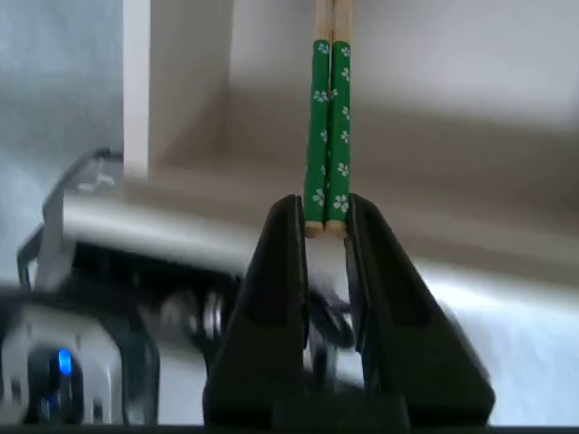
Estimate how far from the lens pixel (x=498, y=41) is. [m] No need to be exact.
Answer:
Depth: 0.30 m.
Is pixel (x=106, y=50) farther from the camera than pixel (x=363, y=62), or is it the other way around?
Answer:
Pixel (x=106, y=50) is further away.
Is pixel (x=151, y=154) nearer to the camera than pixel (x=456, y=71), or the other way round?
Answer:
Pixel (x=151, y=154) sits closer.
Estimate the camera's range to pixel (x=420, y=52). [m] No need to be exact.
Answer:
The depth is 0.31 m.
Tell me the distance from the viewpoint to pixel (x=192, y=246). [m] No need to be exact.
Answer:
I'd say 0.21 m.
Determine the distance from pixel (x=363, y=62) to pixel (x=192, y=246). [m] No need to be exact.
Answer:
Roughly 0.21 m.
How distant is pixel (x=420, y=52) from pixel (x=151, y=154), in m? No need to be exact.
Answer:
They're about 0.22 m apart.
